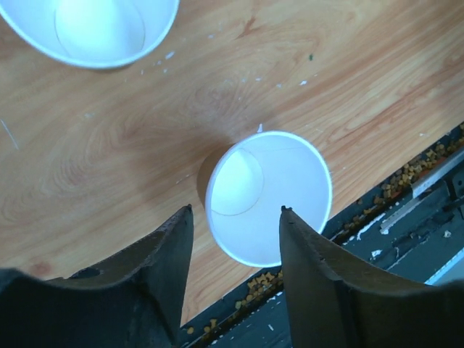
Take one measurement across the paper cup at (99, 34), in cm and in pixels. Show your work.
Actual span ≈ 6.8 cm
Opposite edges: (18, 34), (166, 34)
Span in the image = 166 − 18 = 148 px
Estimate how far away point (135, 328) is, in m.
0.060
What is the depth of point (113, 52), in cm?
23.7
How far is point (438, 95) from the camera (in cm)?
35.8
